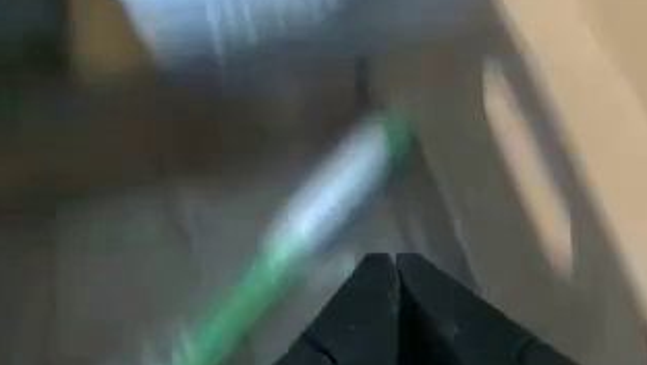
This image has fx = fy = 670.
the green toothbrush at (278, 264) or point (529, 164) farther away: green toothbrush at (278, 264)
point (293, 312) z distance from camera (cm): 22.8
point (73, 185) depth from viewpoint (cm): 24.1
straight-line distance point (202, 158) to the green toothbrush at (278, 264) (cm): 5.2
